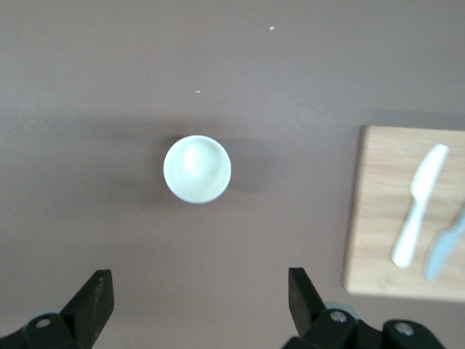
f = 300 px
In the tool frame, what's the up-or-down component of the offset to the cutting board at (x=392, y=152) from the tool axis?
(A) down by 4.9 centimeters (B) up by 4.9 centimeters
(B)
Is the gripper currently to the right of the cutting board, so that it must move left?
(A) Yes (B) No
(B)
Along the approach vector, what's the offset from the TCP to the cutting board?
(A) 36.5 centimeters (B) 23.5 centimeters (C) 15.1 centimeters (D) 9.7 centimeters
(B)
